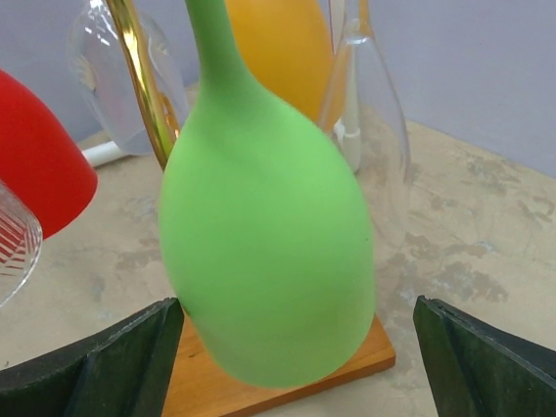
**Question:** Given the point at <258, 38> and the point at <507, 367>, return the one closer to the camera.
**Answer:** The point at <507, 367>

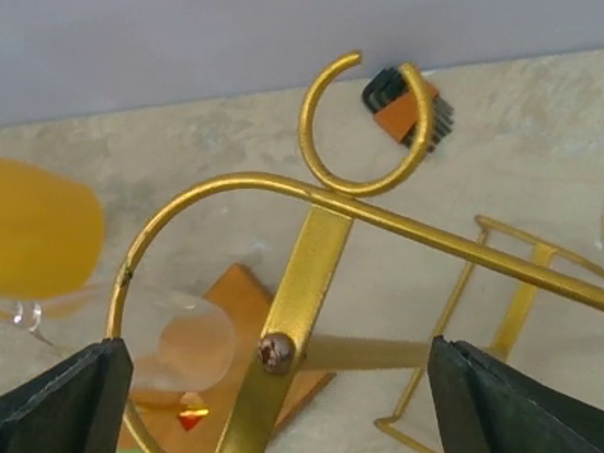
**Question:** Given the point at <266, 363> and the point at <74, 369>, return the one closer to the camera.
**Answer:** The point at <74, 369>

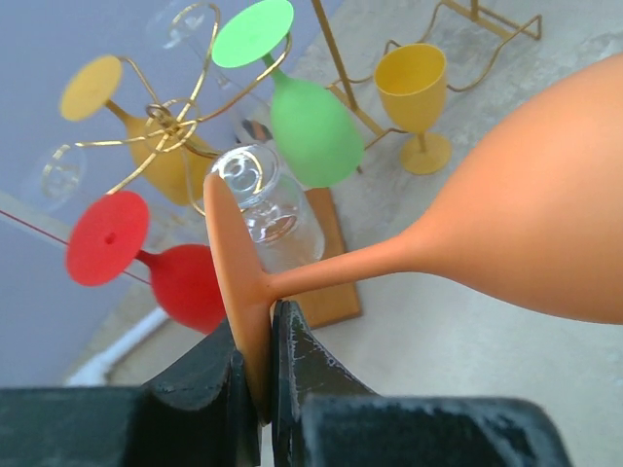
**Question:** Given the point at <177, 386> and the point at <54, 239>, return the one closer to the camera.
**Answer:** The point at <177, 386>

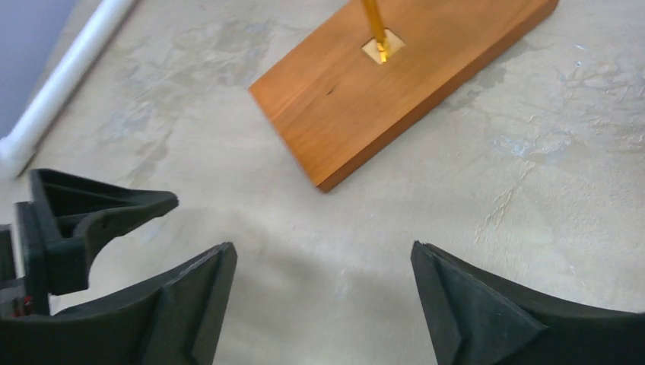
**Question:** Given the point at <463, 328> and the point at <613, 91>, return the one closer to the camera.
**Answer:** The point at <463, 328>

